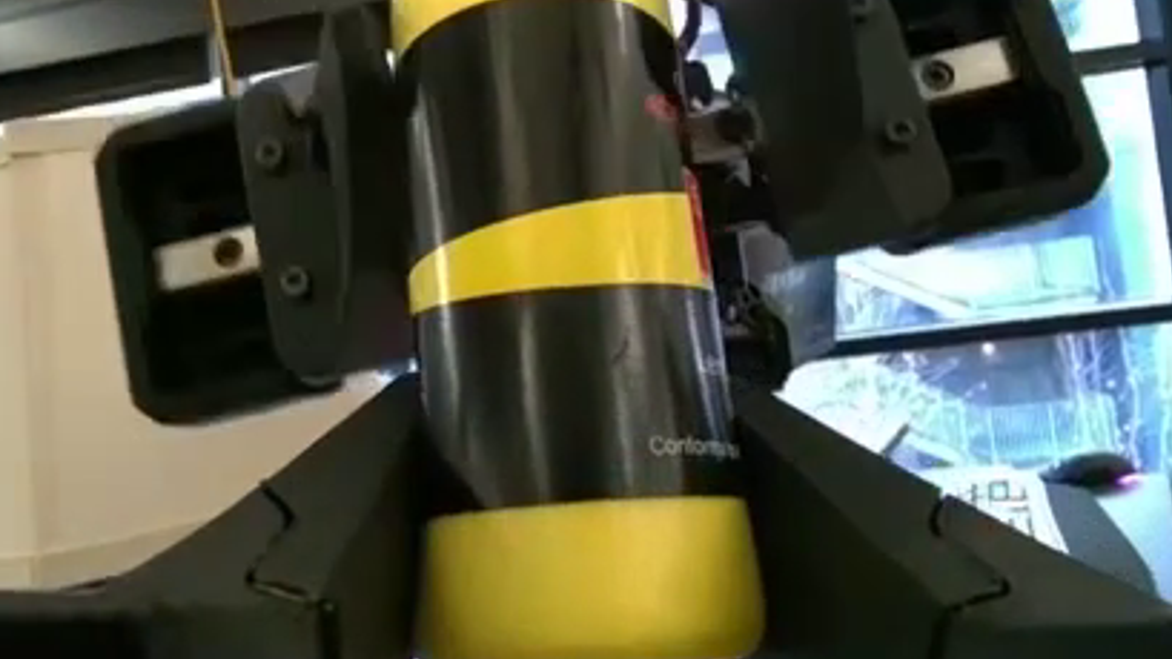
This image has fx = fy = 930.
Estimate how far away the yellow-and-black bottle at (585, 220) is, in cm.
9.8
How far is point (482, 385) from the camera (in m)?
0.088
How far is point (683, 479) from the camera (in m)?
0.084
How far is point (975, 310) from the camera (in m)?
3.191
